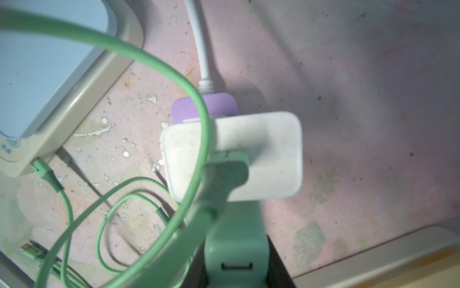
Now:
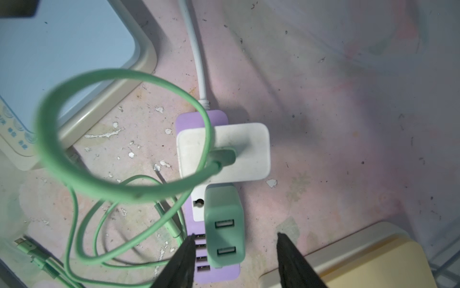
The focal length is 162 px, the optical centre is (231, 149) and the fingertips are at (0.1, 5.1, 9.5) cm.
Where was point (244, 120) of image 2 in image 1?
[257, 108]
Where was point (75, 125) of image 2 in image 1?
[56, 124]
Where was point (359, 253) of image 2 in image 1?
[402, 266]
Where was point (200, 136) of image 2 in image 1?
[194, 135]
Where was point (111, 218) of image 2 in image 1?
[112, 223]
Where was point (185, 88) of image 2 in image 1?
[181, 70]
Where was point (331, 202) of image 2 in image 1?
[366, 204]
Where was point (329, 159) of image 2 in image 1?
[365, 152]
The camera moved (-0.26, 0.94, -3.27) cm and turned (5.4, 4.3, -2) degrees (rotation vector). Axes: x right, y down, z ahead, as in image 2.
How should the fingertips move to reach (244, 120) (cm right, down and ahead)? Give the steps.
Match in image 1: (257, 108)
Lens distortion: small
Without the rotation = (257, 108) rotated by (-5.4, -4.3, 2) degrees = (245, 125)
Disparity in y = 125 - 120 = 5 px, too small to triangulate
Depth ≈ 18.1 cm
Right of the camera ≈ 1.4 cm
Down from the camera ≈ -2.9 cm
Offset = (right, down, depth) - fingertips = (1.4, -2.9, 18.1) - (0.1, 5.1, 9.5) = (1.3, -8.0, 8.6) cm
Is that point where the fingertips would close? no
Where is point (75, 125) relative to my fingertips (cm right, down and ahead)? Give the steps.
Match in image 1: (56, 124)
Lens distortion: small
Without the rotation = (56, 124) rotated by (-5.4, -4.3, 2) degrees = (31, 131)
Disparity in x = 31 - 75 = -44 px
Pixels from centre = 31 - 231 = -200 px
Depth = (focal length * move right - pixels from centre * move ahead) / disparity = (162 * (-0.26) - (-200) * (-3.27)) / (-44) = (-42.12 - 654) / (-44) = -696.12 / (-44) = 15.8 cm
Right of the camera ≈ -15.4 cm
Down from the camera ≈ -2.2 cm
Offset = (right, down, depth) - fingertips = (-15.4, -2.2, 15.8) - (0.1, 5.1, 9.5) = (-15.5, -7.3, 6.3) cm
Is that point where the fingertips would close? no
